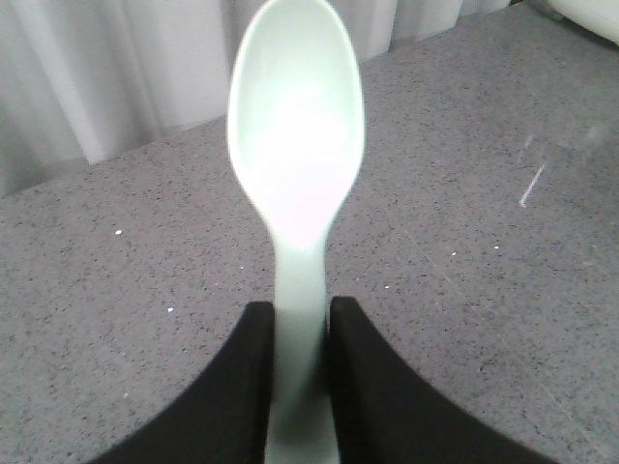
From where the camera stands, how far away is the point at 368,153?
545 millimetres

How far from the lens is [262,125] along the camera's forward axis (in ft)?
0.385

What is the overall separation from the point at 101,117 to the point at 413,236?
1.155 feet

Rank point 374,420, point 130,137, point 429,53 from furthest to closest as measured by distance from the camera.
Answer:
point 429,53, point 130,137, point 374,420

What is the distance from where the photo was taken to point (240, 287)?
44.4cm

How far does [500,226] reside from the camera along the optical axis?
0.477m

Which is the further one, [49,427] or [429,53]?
[429,53]

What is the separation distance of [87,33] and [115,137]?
122 millimetres

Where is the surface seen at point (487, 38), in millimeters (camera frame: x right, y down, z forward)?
(270, -247, 686)

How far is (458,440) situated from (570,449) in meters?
0.374

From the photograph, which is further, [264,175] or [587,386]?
[587,386]

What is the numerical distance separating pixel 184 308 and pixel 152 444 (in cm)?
38.3

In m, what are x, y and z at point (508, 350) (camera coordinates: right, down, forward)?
(0.174, 0.115, 0.401)

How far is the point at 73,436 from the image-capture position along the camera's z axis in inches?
14.51

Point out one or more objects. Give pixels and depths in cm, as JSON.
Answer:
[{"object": "spoon", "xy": [294, 173], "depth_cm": 11.8}]

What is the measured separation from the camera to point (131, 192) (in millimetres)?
517

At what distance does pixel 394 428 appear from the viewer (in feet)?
0.220

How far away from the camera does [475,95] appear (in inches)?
23.97
